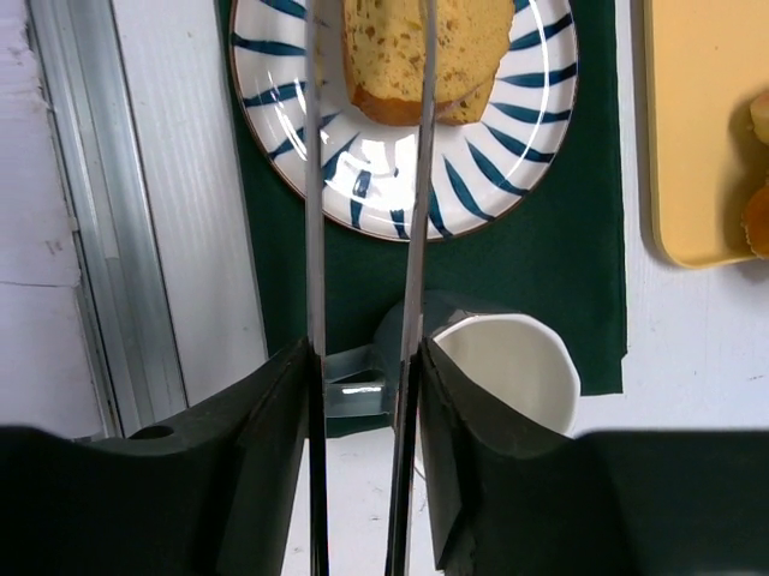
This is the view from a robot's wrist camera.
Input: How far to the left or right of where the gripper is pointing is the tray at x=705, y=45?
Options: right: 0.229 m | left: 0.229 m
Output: right: 0.229 m
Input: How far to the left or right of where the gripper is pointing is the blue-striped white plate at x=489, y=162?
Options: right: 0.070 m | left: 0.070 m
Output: right: 0.070 m
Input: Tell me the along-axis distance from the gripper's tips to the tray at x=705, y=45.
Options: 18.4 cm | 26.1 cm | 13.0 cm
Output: 26.1 cm
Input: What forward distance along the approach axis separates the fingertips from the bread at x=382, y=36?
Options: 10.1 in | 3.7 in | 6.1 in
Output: 6.1 in
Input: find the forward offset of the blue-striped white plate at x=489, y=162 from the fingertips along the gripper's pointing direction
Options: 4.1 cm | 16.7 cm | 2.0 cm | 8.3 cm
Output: 16.7 cm
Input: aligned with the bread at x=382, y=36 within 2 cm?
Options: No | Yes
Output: No
